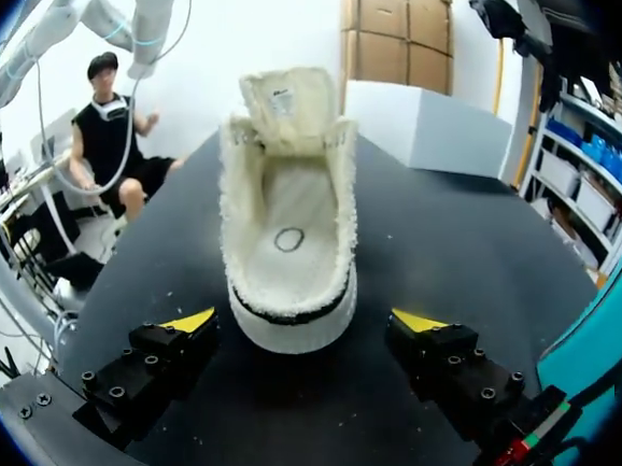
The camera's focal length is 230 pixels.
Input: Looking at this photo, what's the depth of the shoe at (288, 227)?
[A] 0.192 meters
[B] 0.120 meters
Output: [A]
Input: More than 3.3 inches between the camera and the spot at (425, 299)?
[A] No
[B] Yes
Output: [B]
